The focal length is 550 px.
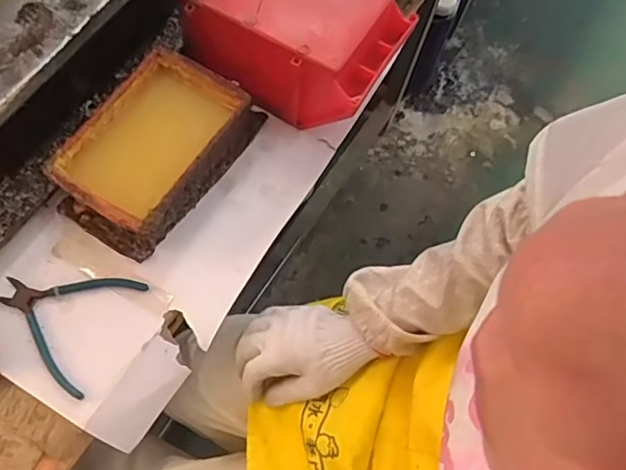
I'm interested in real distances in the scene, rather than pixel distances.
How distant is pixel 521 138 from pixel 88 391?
4.885 feet

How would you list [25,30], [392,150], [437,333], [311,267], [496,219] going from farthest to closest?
[392,150]
[311,267]
[25,30]
[437,333]
[496,219]

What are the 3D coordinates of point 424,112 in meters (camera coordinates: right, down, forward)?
(0.337, -0.370, 1.702)

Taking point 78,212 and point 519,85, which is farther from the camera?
point 519,85

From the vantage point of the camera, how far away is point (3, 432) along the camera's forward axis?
1.747ft

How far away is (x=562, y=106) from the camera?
1.84m

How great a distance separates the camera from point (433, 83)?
1.75m

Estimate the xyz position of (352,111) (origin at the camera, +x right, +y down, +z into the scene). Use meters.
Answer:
(0.042, -0.132, 0.598)

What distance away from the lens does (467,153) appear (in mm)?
1651

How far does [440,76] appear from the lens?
1761 mm

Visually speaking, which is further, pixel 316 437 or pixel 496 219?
pixel 316 437

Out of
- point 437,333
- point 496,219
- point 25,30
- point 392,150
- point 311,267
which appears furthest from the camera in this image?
point 392,150

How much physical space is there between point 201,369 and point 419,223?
1043 millimetres

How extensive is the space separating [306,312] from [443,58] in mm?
1411

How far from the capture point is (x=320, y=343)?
551 mm

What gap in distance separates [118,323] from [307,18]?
379 mm

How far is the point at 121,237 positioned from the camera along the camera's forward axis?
0.59 meters

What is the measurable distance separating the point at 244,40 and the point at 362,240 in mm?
954

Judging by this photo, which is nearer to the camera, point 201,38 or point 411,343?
point 411,343

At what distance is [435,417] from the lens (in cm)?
50.0

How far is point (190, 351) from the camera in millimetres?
608

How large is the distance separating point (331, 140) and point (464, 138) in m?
1.11

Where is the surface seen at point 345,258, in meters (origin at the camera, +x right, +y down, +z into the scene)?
(0.086, 0.063, 1.477)
